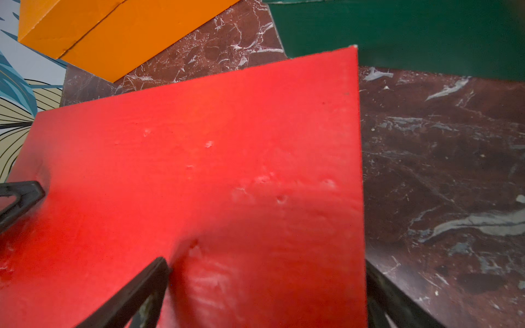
Q1. Estimate how far the orange box @ (104, 35) sits to the left or right of the gripper tips.
1) 23.3 centimetres left
2) 23.3 centimetres right
A1. 1) 23.3 centimetres left

Q2. would 70 centimetres of forward travel leave the gripper short of the orange box @ (104, 35)
1) Yes
2) No
A2. 2) No

Q3. Report the orange box @ (104, 35)'s offset above or below the gripper's aim line in the gripper's frame.
1) 12.2 centimetres up
2) 12.2 centimetres down
A3. 1) 12.2 centimetres up

